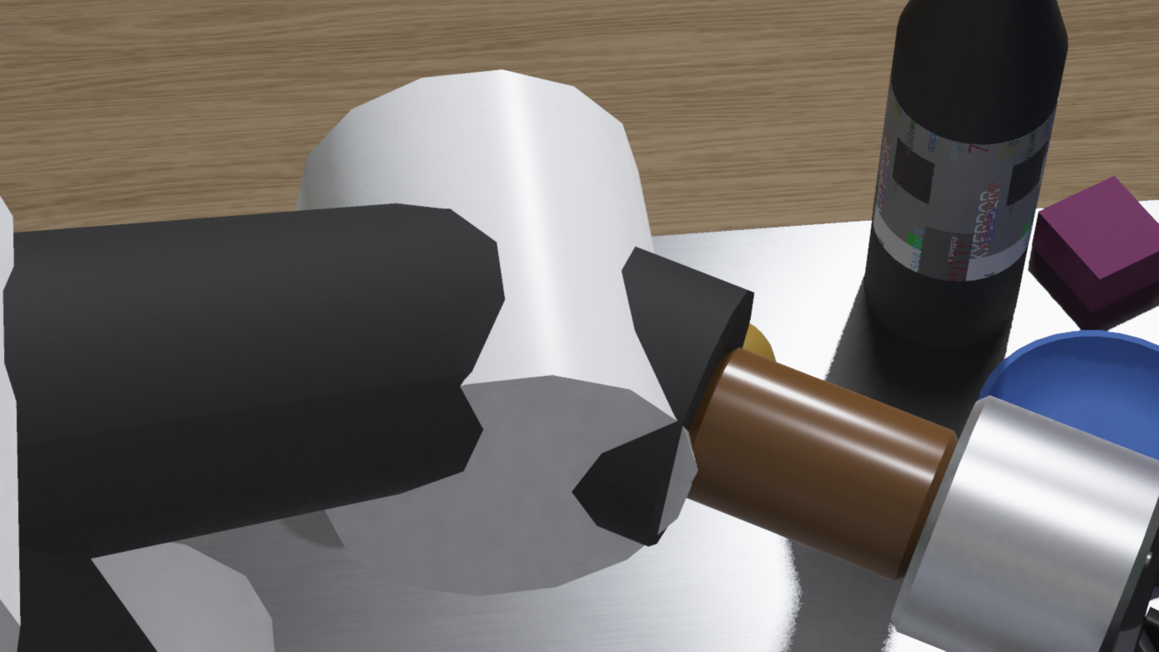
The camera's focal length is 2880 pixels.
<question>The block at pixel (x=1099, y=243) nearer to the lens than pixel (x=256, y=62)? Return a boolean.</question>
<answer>true</answer>
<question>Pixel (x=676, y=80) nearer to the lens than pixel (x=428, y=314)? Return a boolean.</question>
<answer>false</answer>
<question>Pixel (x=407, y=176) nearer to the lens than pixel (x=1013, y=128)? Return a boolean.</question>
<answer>true</answer>
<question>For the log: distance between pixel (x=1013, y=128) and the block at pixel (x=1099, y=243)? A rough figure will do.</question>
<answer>117 mm</answer>
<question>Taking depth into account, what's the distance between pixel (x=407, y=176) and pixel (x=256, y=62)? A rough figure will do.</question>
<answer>1350 mm</answer>
